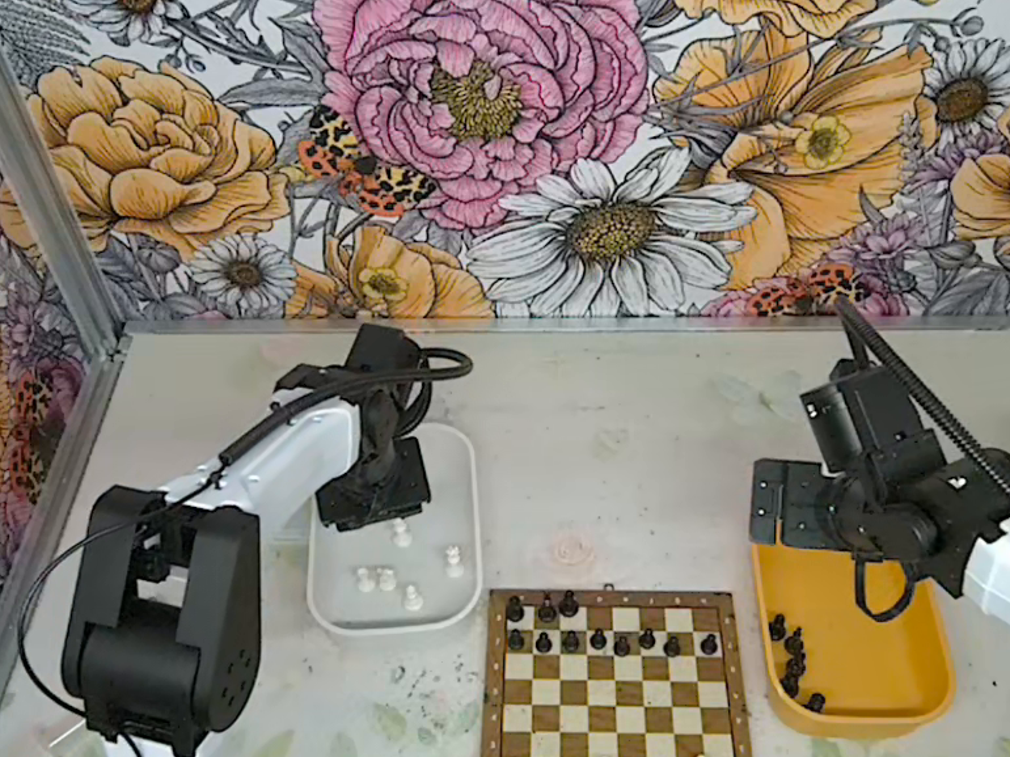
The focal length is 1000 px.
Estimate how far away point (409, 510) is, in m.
0.927
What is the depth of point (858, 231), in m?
1.191
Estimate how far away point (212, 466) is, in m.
0.611
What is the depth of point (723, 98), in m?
1.057
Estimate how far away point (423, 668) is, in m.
0.945
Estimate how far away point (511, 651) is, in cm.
94.4
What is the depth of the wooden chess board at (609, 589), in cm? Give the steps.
True size ~ 23.2 cm
Opposite edges: (491, 590), (727, 588)
Apparent size = sqrt((727 - 491)**2 + (590 - 588)**2) = 236 px
Distance = focal length * true size / apparent size = 1000 * 23.2 / 236 = 98.3 cm
